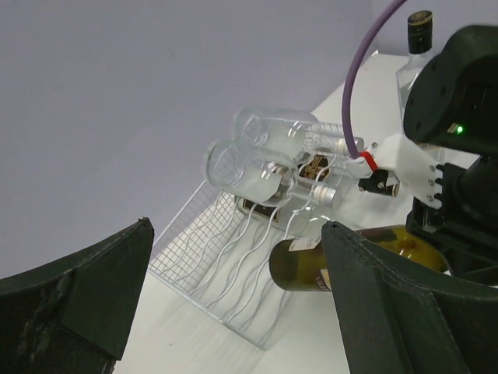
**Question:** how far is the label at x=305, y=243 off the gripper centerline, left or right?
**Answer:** 8.0 centimetres right

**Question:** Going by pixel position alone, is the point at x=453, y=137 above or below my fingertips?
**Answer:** Above

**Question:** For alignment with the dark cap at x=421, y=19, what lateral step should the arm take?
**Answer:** 22.7 centimetres right

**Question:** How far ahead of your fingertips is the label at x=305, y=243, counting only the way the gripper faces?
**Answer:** Around 12.7 centimetres

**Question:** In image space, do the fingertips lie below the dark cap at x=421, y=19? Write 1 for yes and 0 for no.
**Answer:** 1

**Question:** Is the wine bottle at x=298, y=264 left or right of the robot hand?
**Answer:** Right

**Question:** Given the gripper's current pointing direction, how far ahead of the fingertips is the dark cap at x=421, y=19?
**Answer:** Around 33.7 centimetres

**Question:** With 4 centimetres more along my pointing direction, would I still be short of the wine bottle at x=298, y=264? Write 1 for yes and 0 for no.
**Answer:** 1

